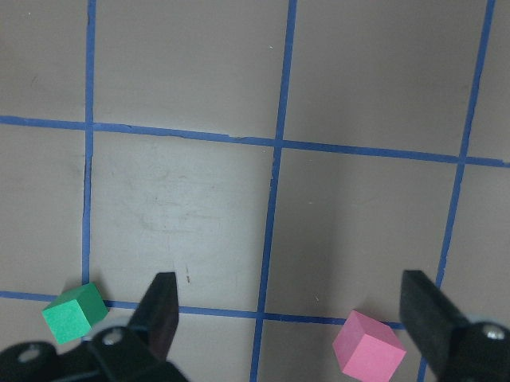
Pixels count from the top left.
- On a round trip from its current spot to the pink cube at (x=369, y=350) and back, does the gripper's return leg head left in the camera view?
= yes
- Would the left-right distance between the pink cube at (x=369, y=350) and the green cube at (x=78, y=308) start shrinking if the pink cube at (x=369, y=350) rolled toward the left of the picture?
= yes
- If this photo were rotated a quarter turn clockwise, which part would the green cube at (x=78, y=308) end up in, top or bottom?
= top
